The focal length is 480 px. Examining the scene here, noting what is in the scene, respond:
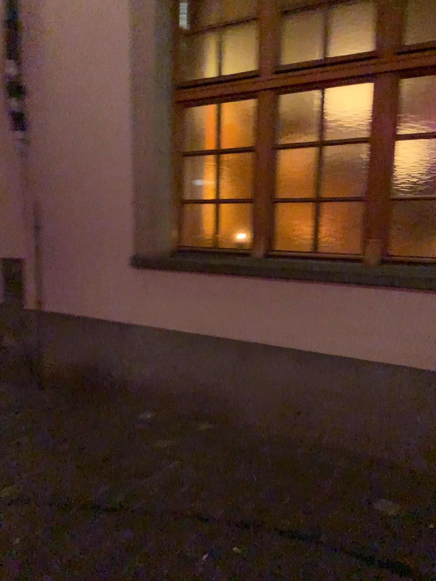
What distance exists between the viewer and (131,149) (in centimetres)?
311

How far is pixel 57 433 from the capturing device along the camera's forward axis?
9.81 ft

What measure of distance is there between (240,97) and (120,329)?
5.79 feet

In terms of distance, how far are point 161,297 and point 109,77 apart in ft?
5.26

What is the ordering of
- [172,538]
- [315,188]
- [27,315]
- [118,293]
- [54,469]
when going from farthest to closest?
1. [27,315]
2. [118,293]
3. [315,188]
4. [54,469]
5. [172,538]

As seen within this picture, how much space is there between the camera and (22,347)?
12.4 feet

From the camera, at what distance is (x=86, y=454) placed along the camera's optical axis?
269 centimetres

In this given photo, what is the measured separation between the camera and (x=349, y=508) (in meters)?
2.12

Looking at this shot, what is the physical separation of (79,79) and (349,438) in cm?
293

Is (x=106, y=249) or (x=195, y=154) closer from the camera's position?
(x=195, y=154)

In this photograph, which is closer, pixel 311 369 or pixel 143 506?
pixel 143 506

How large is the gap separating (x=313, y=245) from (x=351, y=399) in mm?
895

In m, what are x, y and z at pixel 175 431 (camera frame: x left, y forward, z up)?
(0.26, 2.93, -0.89)

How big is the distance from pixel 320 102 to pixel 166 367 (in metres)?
1.91

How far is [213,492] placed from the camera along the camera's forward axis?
226cm

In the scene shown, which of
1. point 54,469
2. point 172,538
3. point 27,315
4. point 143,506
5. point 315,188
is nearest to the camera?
point 172,538

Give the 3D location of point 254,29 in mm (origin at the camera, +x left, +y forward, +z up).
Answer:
(-231, 2988, 1580)

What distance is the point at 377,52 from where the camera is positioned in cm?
251

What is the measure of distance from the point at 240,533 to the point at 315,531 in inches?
12.2

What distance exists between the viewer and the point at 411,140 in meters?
2.58

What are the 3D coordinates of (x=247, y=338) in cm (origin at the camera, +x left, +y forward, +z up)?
(-18, 287, -32)

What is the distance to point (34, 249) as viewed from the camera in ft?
12.2

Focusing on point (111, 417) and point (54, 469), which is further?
point (111, 417)
